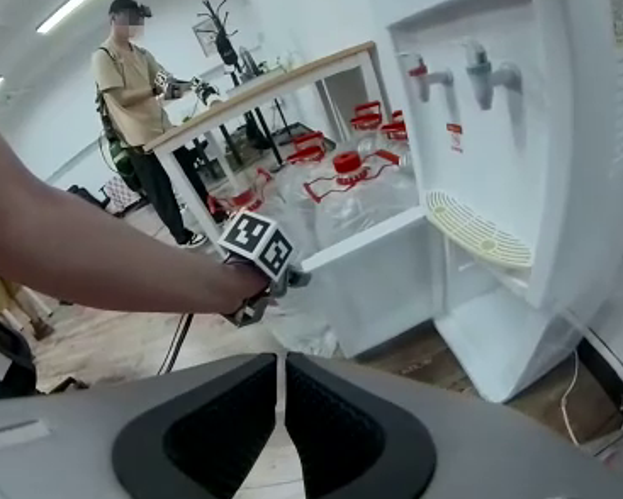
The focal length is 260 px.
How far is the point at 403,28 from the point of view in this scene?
276mm

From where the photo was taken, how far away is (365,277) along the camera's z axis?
0.559m

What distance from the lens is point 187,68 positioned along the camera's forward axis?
3.214m

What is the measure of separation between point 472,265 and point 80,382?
1776mm

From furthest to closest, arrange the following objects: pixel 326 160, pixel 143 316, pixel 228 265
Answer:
pixel 143 316 → pixel 326 160 → pixel 228 265

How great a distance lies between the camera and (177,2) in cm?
257.6

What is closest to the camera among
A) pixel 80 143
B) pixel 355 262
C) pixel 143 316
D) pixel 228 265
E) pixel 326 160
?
pixel 228 265

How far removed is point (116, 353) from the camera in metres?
1.130

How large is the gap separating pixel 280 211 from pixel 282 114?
11.149ft

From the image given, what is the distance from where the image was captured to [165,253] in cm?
28.9

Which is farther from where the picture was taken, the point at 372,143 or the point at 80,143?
the point at 80,143

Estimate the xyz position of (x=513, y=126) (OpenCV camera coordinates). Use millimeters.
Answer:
(230, -133, 234)

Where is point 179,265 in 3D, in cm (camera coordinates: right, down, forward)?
(-16.6, 2.2, 29.9)

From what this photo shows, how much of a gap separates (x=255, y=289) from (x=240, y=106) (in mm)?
815

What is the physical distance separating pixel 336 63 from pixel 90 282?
41.51 inches

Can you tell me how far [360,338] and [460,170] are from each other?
501 millimetres

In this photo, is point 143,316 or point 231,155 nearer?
point 143,316

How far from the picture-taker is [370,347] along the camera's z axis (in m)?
0.736

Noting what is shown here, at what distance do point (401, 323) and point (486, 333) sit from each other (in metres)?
0.225

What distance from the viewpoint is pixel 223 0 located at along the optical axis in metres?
2.686

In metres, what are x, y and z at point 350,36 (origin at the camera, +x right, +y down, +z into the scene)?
(0.203, -0.976, 0.970)

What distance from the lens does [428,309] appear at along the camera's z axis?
0.699 m

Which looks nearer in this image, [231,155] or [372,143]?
[372,143]
